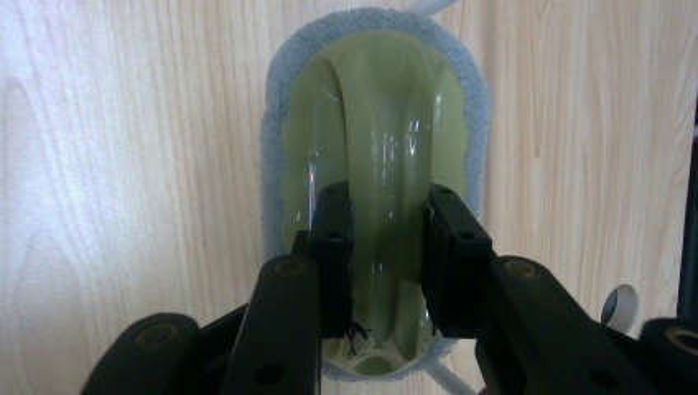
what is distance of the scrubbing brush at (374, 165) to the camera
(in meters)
0.091 m
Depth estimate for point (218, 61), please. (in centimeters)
16.4 cm
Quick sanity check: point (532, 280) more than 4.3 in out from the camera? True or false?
false
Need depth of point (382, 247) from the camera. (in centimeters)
9.2 cm
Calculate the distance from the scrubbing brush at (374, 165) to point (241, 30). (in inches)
4.6 in
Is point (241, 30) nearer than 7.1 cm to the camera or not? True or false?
false
